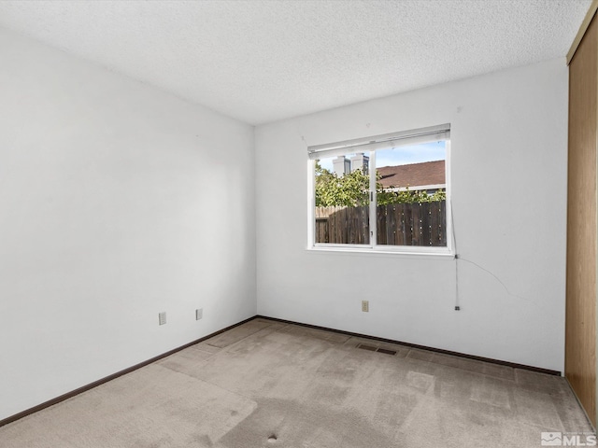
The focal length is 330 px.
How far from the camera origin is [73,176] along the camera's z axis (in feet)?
8.14

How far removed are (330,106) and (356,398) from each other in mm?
2905

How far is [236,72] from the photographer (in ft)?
9.20

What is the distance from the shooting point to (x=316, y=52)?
8.16 ft

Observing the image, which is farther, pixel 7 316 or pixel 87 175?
pixel 87 175

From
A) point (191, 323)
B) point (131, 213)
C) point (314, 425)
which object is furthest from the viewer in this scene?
point (191, 323)

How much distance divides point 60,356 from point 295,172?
2.87m

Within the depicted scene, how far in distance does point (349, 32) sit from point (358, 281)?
239cm

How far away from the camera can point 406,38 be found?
231 cm

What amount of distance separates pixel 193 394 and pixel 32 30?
2.76 meters

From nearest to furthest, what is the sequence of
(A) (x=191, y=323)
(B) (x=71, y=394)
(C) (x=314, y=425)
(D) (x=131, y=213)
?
(C) (x=314, y=425), (B) (x=71, y=394), (D) (x=131, y=213), (A) (x=191, y=323)

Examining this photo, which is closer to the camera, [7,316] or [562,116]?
[7,316]

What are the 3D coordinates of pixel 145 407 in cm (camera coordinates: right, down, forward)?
(-106, 127, 226)

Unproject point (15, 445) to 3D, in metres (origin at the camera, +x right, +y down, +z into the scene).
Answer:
(-1.64, 1.28, 1.89)

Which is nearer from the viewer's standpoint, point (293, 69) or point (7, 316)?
point (7, 316)

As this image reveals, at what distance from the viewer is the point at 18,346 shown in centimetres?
217

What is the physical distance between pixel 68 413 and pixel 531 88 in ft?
14.0

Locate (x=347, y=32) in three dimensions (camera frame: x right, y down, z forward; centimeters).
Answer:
(33, -131, 222)

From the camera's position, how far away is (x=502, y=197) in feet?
9.27

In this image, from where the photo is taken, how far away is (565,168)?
2584 millimetres

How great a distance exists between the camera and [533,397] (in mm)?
2301

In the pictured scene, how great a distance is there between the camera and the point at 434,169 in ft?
10.8

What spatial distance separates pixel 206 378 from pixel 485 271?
2576mm
